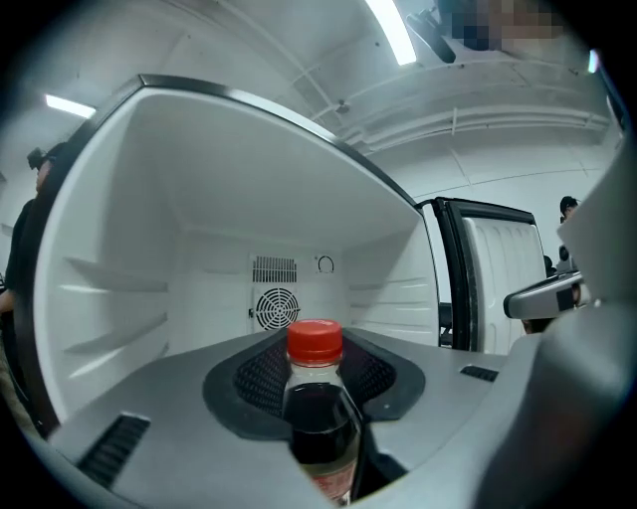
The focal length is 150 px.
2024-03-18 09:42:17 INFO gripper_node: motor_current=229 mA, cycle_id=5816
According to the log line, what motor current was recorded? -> The recorded motor current was 229 mA.
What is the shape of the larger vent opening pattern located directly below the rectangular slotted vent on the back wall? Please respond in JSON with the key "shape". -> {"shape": "circular"}
Is the red cap at x=315, y=343 at a shallower depth than the fan grille at x=277, y=308? -> Yes
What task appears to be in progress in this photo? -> A gripper appears to be placing a bottle into, or removing it from, a small white-lined refrigerator.
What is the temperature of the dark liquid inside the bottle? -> The temperature of the liquid cannot be determined from the photo.
